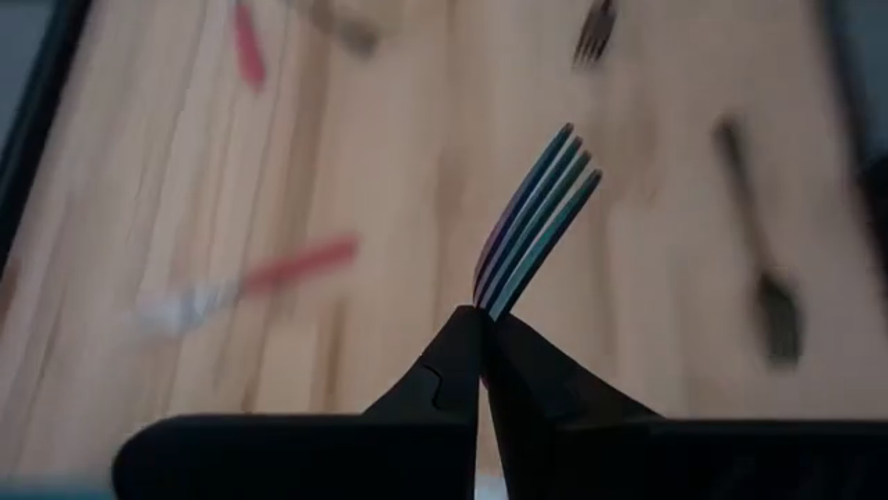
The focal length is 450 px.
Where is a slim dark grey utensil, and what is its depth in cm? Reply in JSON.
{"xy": [774, 300], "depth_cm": 34.1}
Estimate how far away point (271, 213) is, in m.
0.393
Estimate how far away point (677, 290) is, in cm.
34.9
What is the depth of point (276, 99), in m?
0.427
